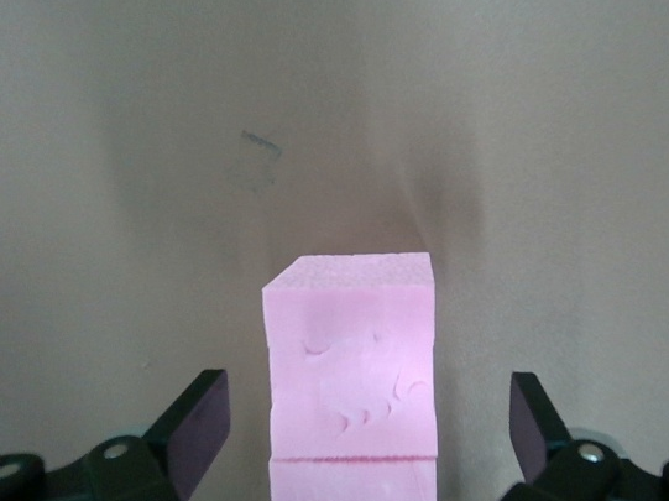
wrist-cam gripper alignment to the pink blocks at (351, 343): 0.5 centimeters left and 2.2 centimeters up
